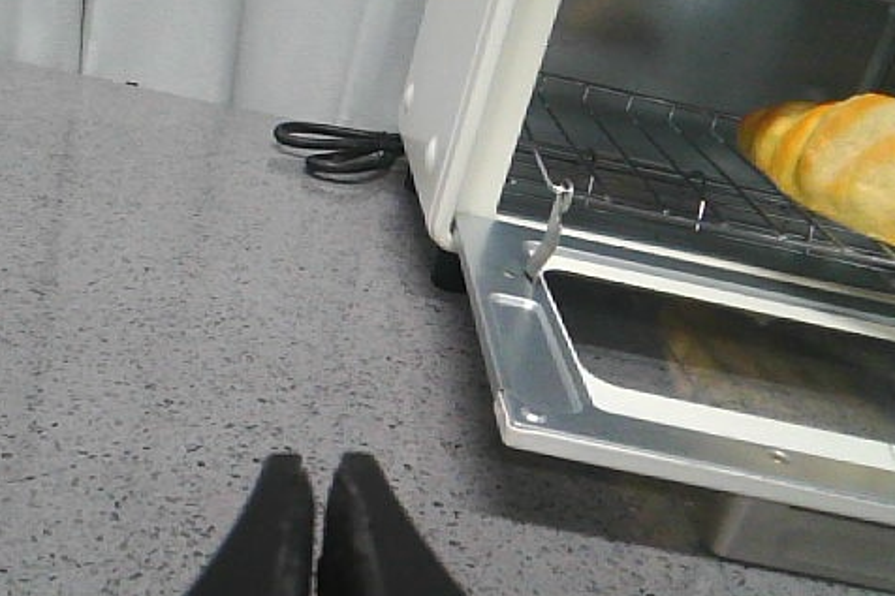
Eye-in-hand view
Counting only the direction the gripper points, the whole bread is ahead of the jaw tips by 266 millimeters.
